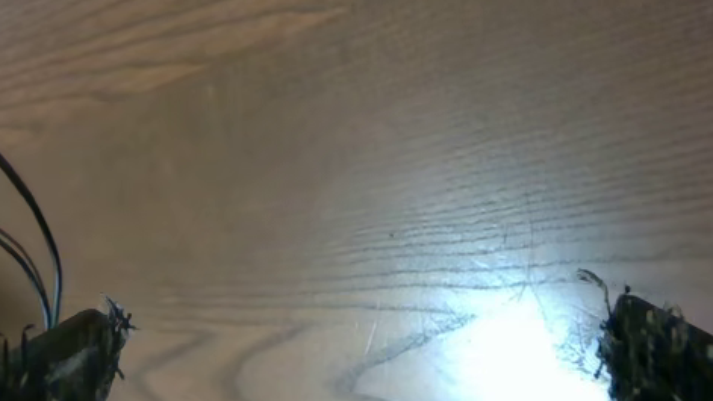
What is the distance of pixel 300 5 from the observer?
0.272 meters

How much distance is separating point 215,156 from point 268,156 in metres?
0.041

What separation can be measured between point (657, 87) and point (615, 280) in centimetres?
9.4

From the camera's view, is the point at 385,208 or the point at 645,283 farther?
the point at 385,208

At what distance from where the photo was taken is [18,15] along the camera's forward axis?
0.359 m

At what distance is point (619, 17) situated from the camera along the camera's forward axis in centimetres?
21.6

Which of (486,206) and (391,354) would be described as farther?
(391,354)

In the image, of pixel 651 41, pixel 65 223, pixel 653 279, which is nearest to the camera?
pixel 651 41

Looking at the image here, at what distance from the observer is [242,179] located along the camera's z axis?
1.033 feet

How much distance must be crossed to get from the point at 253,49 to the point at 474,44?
130 millimetres

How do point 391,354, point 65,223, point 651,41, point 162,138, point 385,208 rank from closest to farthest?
point 651,41, point 385,208, point 391,354, point 162,138, point 65,223

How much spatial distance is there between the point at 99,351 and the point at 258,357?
26.7 centimetres

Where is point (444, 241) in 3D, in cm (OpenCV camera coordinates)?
(4.8, 2.2, 27.3)

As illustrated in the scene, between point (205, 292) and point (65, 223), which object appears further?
point (65, 223)

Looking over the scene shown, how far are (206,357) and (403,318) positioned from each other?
0.162 m

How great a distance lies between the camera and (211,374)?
0.366 m

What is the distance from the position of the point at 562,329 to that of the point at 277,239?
0.172 metres

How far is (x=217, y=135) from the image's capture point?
31.4 cm

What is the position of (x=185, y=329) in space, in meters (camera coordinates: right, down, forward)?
(-0.127, 0.095, 0.366)

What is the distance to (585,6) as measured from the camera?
0.220 m

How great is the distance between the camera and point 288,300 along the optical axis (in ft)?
1.061

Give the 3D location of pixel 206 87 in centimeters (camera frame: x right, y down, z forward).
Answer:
(-9.6, -7.3, 30.8)

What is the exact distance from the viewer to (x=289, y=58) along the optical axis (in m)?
0.282
